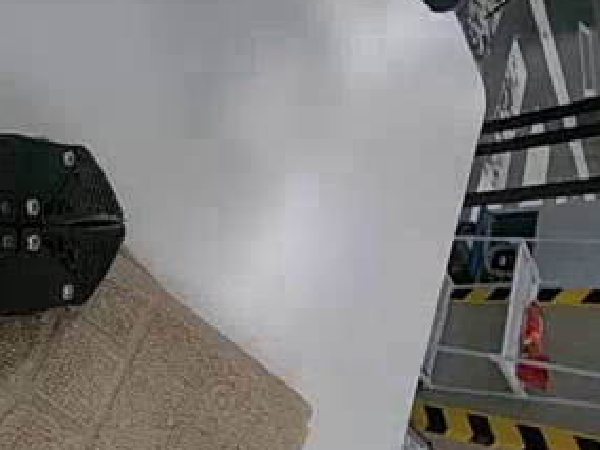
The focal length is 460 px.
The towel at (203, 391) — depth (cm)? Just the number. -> 21.9
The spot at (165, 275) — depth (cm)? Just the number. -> 21.2
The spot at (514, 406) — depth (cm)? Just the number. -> 185.3
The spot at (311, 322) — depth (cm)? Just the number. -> 28.6
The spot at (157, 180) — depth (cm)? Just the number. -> 21.2
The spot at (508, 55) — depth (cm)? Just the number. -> 309.9
